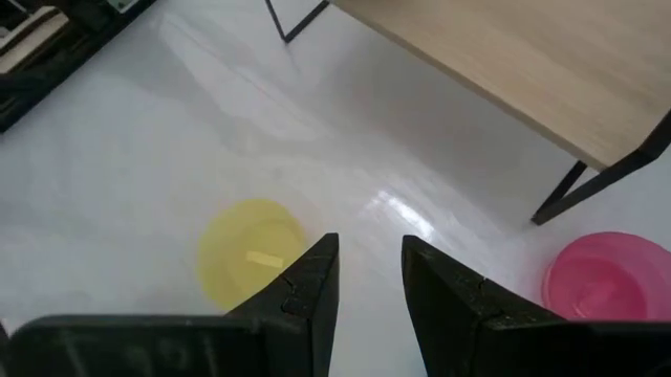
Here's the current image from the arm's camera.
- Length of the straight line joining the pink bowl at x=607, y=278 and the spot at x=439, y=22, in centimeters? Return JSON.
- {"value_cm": 29.0}
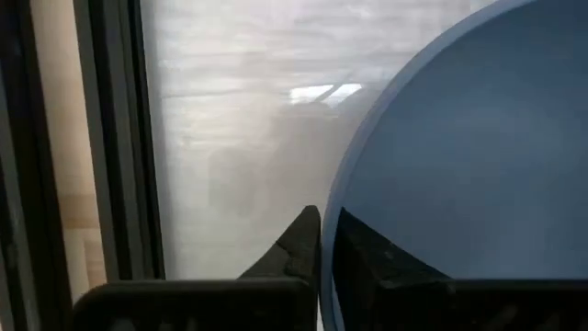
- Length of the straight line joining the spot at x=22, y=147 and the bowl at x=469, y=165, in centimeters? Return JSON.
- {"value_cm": 20.6}
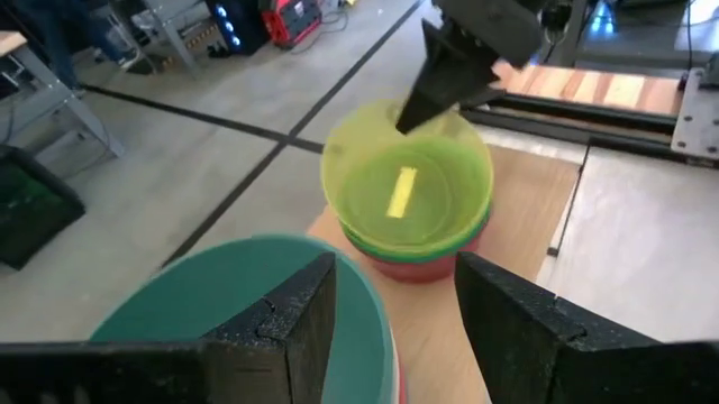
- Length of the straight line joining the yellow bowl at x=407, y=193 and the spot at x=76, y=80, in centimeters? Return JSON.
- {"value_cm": 454.6}
